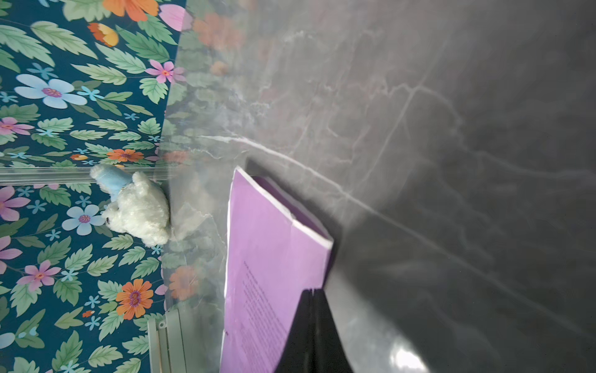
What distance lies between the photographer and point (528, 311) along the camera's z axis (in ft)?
0.188

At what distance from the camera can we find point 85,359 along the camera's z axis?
21.90 inches

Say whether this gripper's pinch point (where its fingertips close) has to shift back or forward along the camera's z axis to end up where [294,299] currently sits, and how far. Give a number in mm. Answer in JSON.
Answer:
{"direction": "forward", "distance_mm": 35}

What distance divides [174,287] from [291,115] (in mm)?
555

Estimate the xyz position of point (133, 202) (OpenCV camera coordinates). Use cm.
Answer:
(-36.3, 4.2, 43.5)

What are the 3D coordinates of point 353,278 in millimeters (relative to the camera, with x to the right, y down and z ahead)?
(23, 44, 101)

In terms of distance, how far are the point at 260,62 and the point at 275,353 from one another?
0.202 m

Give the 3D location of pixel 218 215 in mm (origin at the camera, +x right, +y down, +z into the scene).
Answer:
(-105, 38, 246)

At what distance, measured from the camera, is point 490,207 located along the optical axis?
0.206 feet

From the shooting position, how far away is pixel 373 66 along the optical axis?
0.089m

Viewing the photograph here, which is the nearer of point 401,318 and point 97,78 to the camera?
point 401,318

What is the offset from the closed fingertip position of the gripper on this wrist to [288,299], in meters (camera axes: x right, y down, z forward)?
(-0.013, 0.021, 0.040)

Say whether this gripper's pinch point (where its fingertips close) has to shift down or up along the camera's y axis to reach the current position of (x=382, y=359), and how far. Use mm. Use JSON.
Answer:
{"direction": "down", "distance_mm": 22}

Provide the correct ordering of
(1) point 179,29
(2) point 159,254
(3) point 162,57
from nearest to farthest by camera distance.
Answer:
(1) point 179,29, (3) point 162,57, (2) point 159,254

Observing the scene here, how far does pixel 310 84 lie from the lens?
119 millimetres

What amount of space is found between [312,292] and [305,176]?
0.192 feet

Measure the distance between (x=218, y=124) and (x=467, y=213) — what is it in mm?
237

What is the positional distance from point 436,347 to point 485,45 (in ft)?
0.312

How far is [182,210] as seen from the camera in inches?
15.59

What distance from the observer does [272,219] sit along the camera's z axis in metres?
0.140

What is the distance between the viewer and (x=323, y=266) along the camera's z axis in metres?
0.109

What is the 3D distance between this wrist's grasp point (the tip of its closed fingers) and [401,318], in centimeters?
3.9

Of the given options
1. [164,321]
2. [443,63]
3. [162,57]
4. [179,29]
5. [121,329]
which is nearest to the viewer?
[443,63]

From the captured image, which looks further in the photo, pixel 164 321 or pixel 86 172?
pixel 86 172

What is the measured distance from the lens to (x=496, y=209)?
0.062 m

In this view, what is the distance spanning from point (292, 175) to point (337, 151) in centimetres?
3.9
